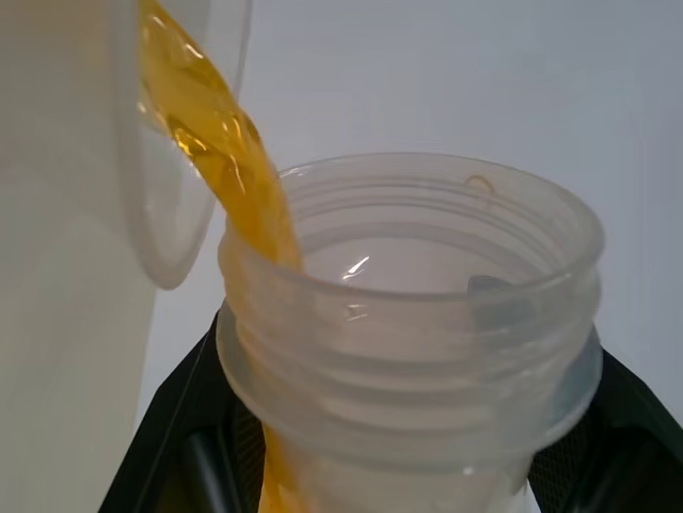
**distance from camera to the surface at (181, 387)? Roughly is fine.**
3 inches.

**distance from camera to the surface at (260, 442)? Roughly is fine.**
3 inches.

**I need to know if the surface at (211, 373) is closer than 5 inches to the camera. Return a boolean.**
True

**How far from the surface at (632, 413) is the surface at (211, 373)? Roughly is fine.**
3 inches.

